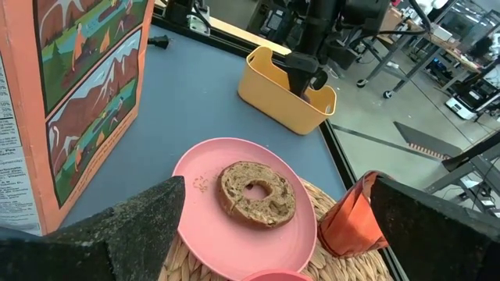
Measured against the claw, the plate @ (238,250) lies left.
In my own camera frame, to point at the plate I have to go down.
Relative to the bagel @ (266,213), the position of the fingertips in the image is higher.
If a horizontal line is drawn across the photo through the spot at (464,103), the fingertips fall below it.
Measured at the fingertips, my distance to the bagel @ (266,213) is 21.0 cm.
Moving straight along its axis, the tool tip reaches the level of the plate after 12.5 cm.
